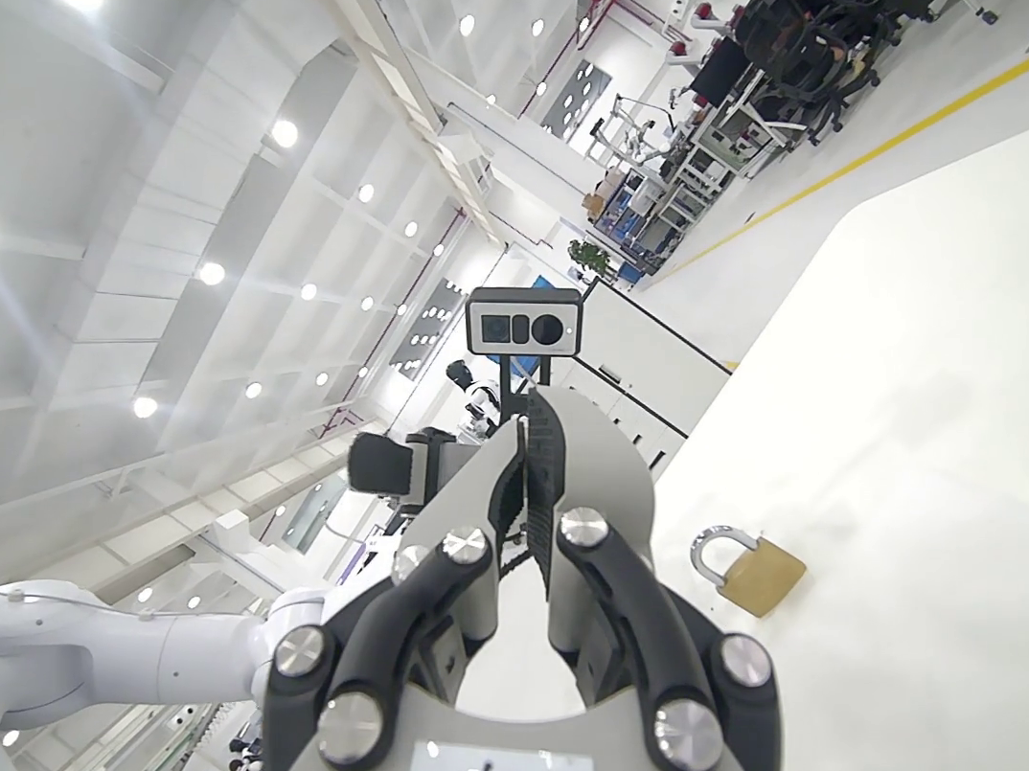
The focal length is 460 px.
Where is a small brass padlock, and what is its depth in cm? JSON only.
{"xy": [764, 584], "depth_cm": 26.8}
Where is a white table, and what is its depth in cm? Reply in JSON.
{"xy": [935, 395], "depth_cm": 24.7}
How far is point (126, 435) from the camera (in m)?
3.813
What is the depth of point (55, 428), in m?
3.189
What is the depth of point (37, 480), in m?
3.281
